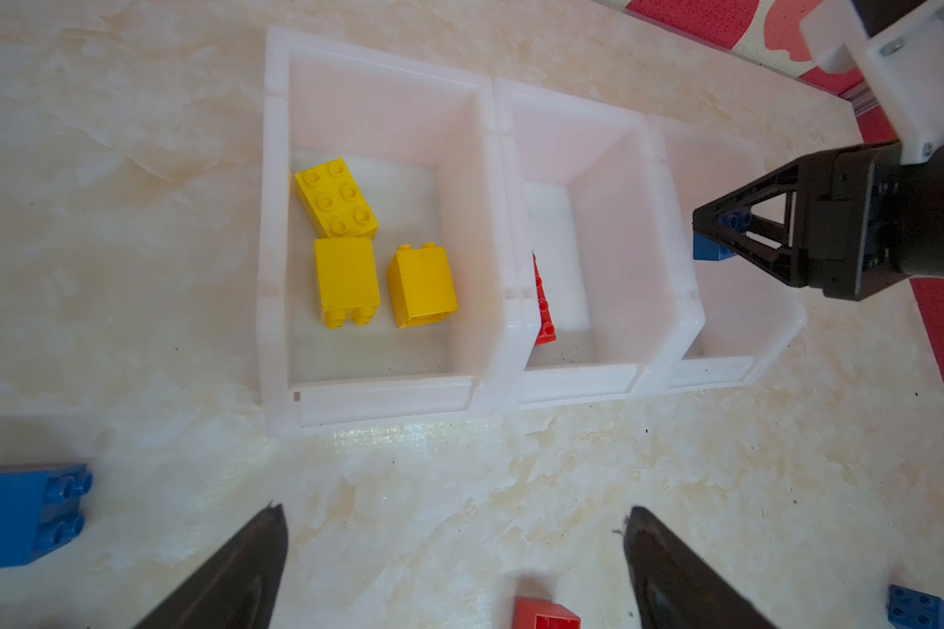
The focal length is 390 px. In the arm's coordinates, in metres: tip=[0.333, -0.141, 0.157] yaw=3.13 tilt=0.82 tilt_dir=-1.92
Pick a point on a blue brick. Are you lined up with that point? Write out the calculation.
Blue brick: pixel (23, 500)
Going straight down, the gripper lands at: (365, 471)
Offset right in the image: about -0.137 m
Offset up in the image: about -0.003 m
Image right, in the arm's axes = (cos(yaw), sin(yaw)) = (cos(3.13), sin(3.13)) = (-1.000, 0.012)
Image up, in the arm's axes = (-sin(yaw), cos(yaw)) = (-0.012, -1.000)
Move = offset right * image right + offset up * image up = -0.137 * (-1.000, 0.012) + (-0.003) * (-0.012, -1.000) = (0.137, 0.001) m
New position = tip + move = (0.333, -0.141) + (0.137, 0.001) = (0.470, -0.140) m
Length of the move = sqrt(0.137^2 + 0.001^2) = 0.137 m
Lined up (within 0.02 m)? 0.137 >= 0.02, so no
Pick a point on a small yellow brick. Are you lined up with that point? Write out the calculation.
Small yellow brick: pixel (345, 274)
Going straight down, the gripper lands at: (365, 471)
Offset right in the image: about -0.022 m
Offset up in the image: about 0.099 m
Image right, in the arm's axes = (cos(yaw), sin(yaw)) = (cos(3.13), sin(3.13)) = (-1.000, 0.012)
Image up, in the arm's axes = (-sin(yaw), cos(yaw)) = (-0.012, -1.000)
Move = offset right * image right + offset up * image up = -0.022 * (-1.000, 0.012) + 0.099 * (-0.012, -1.000) = (0.021, -0.099) m
New position = tip + move = (0.333, -0.141) + (0.021, -0.099) = (0.354, -0.240) m
Length of the move = sqrt(0.021^2 + (-0.099)^2) = 0.101 m
Lined up (within 0.02 m)? 0.101 >= 0.02, so no
